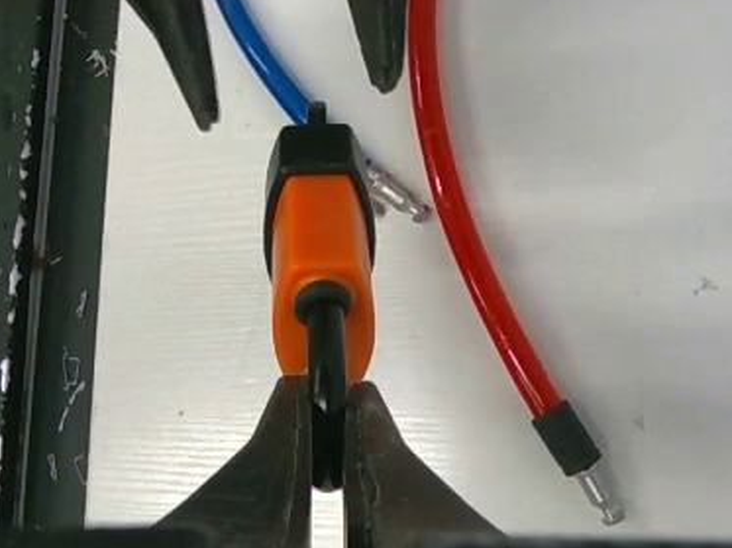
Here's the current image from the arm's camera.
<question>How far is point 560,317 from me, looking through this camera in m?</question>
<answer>About 0.317m.</answer>
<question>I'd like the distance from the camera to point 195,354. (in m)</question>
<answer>About 0.343m.</answer>
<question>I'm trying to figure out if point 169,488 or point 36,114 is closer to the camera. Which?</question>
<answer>Point 169,488.</answer>
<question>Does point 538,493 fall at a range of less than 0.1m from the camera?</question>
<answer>No.</answer>
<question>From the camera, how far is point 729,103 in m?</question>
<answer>About 0.323m.</answer>
